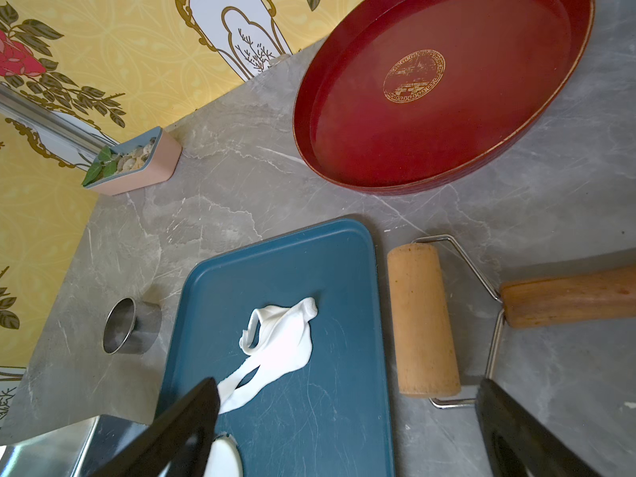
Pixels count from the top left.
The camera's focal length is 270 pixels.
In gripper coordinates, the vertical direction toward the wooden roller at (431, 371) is down.
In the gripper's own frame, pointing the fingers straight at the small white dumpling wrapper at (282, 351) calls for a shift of 5.7 centimeters to the left and 11.2 centimeters down.
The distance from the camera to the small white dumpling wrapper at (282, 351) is 25.1 centimeters.
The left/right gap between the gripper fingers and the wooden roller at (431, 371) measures 5.4 centimeters to the right.
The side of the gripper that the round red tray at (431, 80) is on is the right.
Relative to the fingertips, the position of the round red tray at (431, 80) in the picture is higher.
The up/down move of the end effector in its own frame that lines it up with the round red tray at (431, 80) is 10.2 centimeters up.
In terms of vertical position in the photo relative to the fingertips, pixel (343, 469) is further down.
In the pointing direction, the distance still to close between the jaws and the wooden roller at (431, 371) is 5.3 centimeters.
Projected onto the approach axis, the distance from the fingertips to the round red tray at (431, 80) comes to 27.4 centimeters.
